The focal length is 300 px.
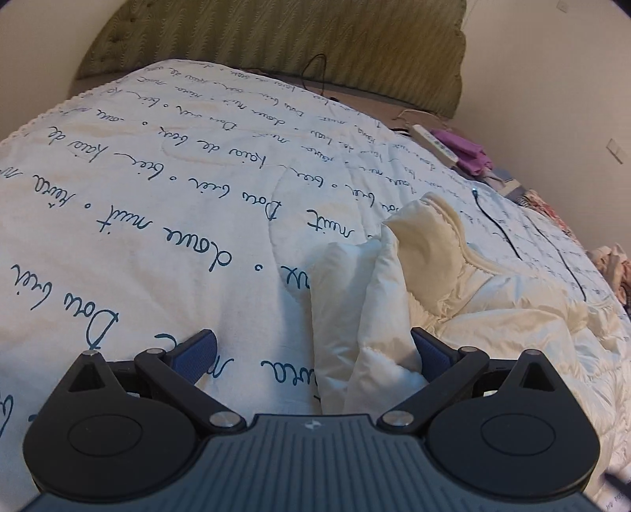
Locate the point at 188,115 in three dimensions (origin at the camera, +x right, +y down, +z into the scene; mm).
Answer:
(-143, -169, 292)

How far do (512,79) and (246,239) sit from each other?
230.3 cm

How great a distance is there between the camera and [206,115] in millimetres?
307

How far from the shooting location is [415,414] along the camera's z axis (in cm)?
6.1

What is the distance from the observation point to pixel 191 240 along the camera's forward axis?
0.178 m

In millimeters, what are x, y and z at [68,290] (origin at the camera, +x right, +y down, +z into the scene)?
(-130, 16, 117)

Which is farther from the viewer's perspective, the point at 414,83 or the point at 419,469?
the point at 414,83

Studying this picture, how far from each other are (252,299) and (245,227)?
0.062m

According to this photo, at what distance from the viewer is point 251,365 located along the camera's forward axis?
13.9cm

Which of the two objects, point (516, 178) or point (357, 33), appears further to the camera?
point (516, 178)

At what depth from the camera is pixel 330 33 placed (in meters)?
0.739

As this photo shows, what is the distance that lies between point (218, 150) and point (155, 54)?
0.491 m

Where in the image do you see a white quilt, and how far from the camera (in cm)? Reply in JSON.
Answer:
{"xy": [138, 220], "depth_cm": 16.8}

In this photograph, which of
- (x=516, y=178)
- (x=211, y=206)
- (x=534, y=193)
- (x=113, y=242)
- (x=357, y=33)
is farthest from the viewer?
(x=516, y=178)

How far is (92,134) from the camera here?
0.202m

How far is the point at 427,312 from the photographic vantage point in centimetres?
15.0

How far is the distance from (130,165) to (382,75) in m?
1.212

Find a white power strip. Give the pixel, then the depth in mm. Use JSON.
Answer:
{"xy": [435, 143], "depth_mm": 807}

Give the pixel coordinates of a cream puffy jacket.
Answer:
(453,299)

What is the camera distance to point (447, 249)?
15.8cm

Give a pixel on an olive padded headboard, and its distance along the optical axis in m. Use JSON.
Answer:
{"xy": [275, 39], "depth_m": 0.653}
